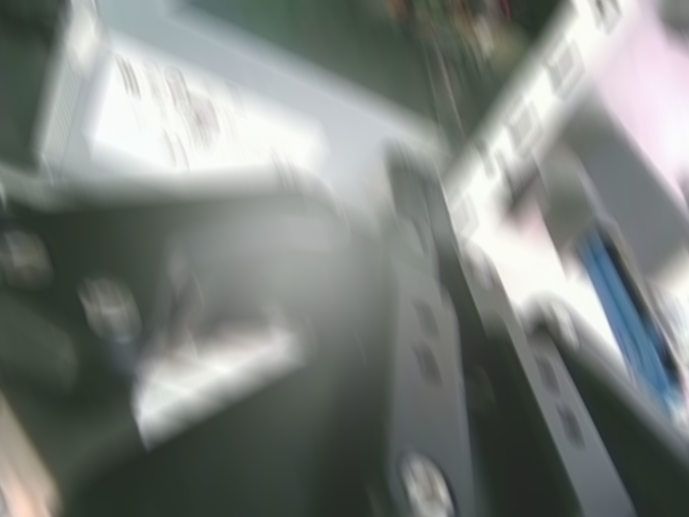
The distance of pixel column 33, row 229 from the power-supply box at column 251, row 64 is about 13.6 cm.
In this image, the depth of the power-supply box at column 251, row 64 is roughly 20.1 cm.
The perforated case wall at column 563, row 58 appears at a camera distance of 17.9 cm.
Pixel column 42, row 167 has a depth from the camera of 22.6 cm.
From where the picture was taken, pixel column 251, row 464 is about 6.8 cm away.
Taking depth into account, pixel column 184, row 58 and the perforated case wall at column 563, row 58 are 12.0 cm apart.
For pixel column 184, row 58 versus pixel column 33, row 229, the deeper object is pixel column 184, row 58.
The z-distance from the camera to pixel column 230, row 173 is 22.4 cm.
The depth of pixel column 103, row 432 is 7.2 cm.
